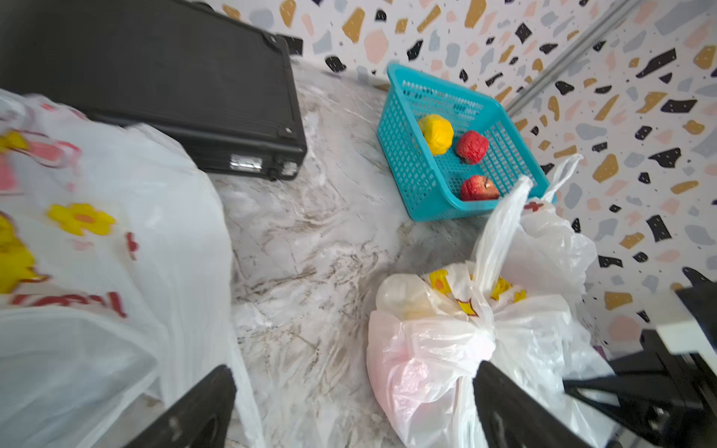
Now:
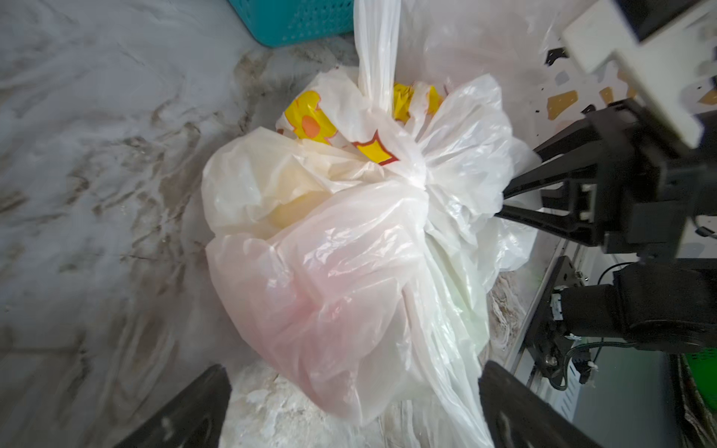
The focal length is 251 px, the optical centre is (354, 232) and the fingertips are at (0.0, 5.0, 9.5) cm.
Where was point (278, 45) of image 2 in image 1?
[419, 221]
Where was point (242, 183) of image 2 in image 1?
[398, 293]
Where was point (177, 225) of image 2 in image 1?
[361, 302]
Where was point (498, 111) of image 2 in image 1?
[554, 317]
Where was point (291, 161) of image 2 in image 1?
[423, 293]
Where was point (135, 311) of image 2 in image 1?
[338, 340]
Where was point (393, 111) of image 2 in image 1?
[491, 293]
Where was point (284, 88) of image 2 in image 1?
[418, 243]
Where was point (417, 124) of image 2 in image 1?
[499, 303]
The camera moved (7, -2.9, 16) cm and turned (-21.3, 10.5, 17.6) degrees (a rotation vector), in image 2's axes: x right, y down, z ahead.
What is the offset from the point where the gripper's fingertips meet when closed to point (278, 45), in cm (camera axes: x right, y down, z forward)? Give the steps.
In image 1: (419, 221)
Lens distortion: small
Without the rotation = (419, 221) rotated by (21.3, -10.5, -17.6) degrees = (354, 110)
Shift in x = 354 - 278 = 76 px
Pixels from centre = 354 - 354 = 0 px
Depth = (focal length × move right - pixels from centre × move ahead) / shift = (251 × 7 - 0 × 16) / 76 = (1757 - 0) / 76 = 1757 / 76 = 23.1 cm
Right of the camera ≈ -7.0 cm
Down from the camera ≈ -16.1 cm
Offset = (right, down, depth) - fingertips = (-7.0, -16.1, 23.1) - (0.0, 5.0, 9.5) = (-7.0, -21.1, 13.6) cm
Between the fingers? no
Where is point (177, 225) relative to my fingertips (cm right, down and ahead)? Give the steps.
In image 1: (361, 302)
Lens distortion: small
Without the rotation = (361, 302) rotated by (21.3, -10.5, -17.6) degrees = (322, 210)
Shift in x = 322 - 177 = 145 px
Pixels from centre = 322 - 354 = -32 px
Depth = (focal length × move right - pixels from centre × move ahead) / shift = (251 × 7 - (-32) × 16) / 145 = (1757 - (-512)) / 145 = 2269 / 145 = 15.6 cm
Right of the camera = (x - centre x) × depth / focal length = (177 - 354) × 15.6 / 251 = -11.0 cm
Down from the camera = (y - centre y) × depth / focal length = (225 - 232) × 15.6 / 251 = -0.4 cm
Offset = (right, down, depth) - fingertips = (-11.0, -0.4, 15.6) - (0.0, 5.0, 9.5) = (-11.0, -5.4, 6.1) cm
Between the fingers? no
